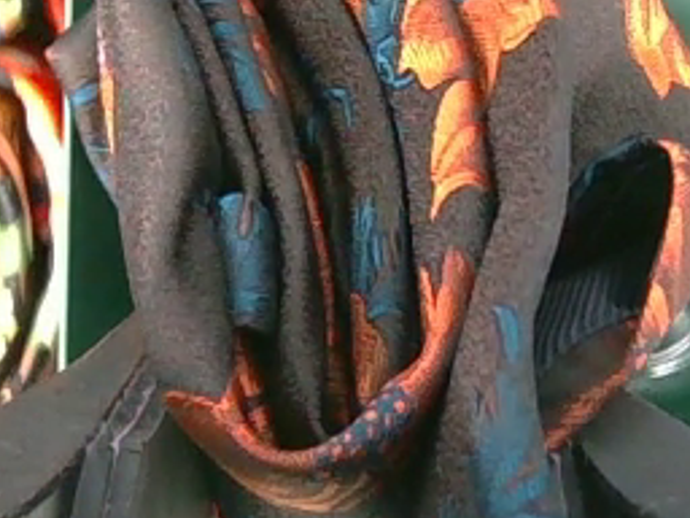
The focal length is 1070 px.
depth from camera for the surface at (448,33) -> The depth is 11.0 cm.
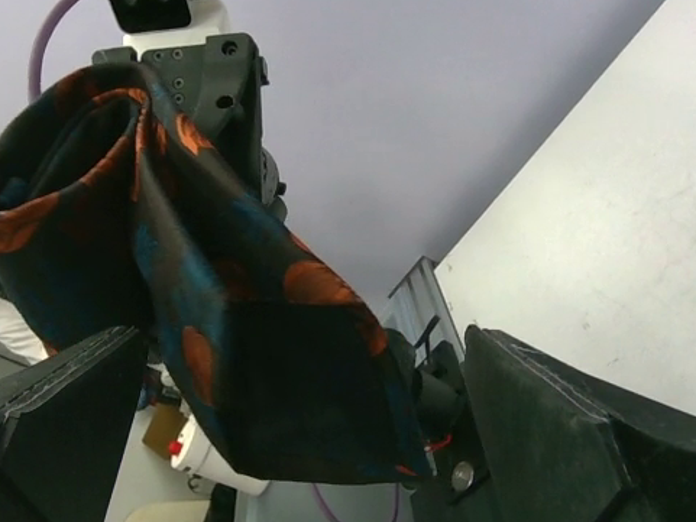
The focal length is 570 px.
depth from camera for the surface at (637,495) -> The depth is 7.9 cm.
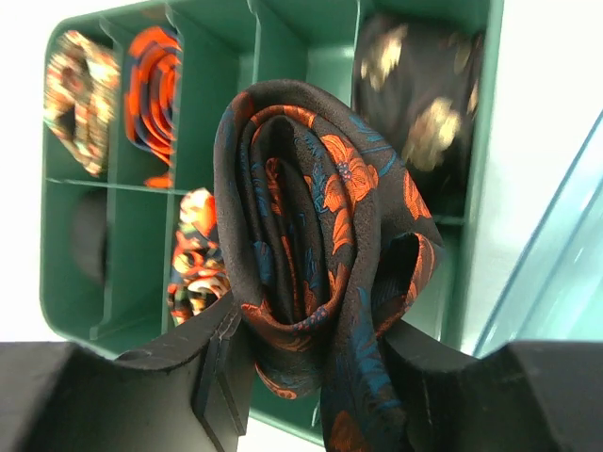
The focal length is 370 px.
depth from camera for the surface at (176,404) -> The depth is 2.9 cm.
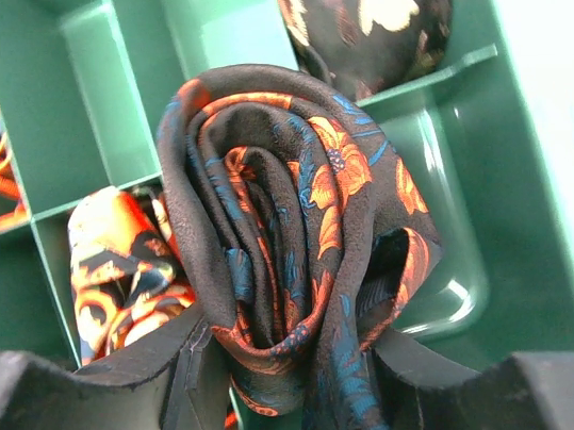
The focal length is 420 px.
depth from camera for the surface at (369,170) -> The depth is 11.1 cm.
